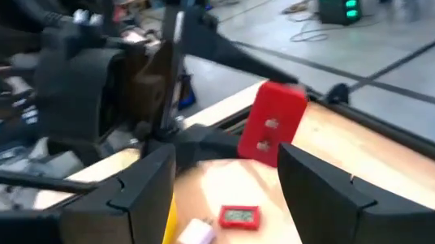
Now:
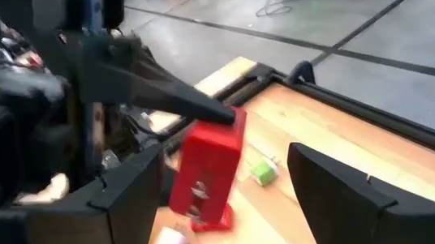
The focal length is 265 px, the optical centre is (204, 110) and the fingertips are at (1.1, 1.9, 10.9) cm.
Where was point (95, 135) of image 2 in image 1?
[174, 95]
